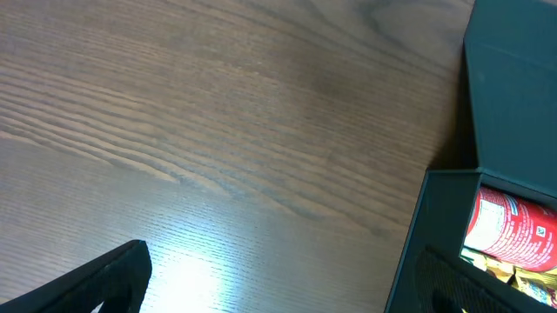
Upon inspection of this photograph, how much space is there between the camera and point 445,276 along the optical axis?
0.08 metres

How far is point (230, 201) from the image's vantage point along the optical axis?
31.3 cm

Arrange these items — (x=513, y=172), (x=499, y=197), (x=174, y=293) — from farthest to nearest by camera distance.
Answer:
(x=174, y=293)
(x=499, y=197)
(x=513, y=172)

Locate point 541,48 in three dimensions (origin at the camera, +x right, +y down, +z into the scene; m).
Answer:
(0.314, -0.131, 0.337)

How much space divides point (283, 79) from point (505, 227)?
26.3 cm

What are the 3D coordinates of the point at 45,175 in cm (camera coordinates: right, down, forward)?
(-25.7, 2.0, 30.5)

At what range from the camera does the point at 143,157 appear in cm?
31.1

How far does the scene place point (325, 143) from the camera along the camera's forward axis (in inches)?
12.61

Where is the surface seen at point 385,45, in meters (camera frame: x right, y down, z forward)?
(0.123, -0.130, 0.329)

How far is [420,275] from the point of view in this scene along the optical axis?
0.301ft

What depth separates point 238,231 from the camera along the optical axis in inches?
12.27

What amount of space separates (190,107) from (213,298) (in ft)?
0.70

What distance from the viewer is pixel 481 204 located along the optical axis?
0.870ft

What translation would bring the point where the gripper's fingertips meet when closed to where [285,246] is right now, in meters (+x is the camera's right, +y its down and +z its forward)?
(0.006, 0.066, 0.218)

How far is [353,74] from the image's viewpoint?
326mm

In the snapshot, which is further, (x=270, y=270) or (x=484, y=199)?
(x=270, y=270)

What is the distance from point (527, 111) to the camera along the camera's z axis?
0.967 feet

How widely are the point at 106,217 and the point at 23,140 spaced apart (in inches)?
4.90

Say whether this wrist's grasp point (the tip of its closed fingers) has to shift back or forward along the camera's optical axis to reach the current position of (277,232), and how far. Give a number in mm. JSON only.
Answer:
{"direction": "forward", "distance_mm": 218}

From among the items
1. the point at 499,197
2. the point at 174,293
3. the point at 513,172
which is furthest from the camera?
the point at 174,293

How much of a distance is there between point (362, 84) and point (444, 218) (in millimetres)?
166

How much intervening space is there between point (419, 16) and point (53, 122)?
435mm

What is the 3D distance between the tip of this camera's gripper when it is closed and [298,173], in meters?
0.22

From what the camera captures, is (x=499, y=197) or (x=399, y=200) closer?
(x=499, y=197)

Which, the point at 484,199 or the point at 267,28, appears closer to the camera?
the point at 484,199

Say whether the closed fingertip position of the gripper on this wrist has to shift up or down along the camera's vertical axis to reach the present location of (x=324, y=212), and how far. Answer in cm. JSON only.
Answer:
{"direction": "down", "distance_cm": 2.9}

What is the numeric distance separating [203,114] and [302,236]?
0.17 metres
